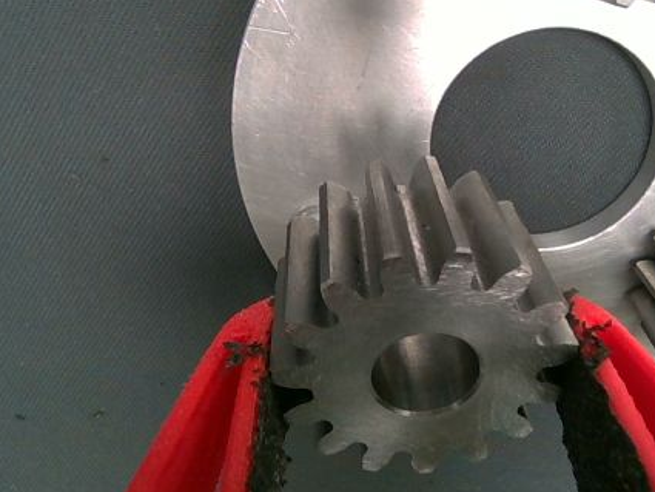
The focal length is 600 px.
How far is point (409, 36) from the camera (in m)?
0.120
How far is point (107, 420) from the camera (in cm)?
17.1
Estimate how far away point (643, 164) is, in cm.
13.4
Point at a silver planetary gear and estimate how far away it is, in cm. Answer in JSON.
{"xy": [421, 307], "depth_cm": 7.7}
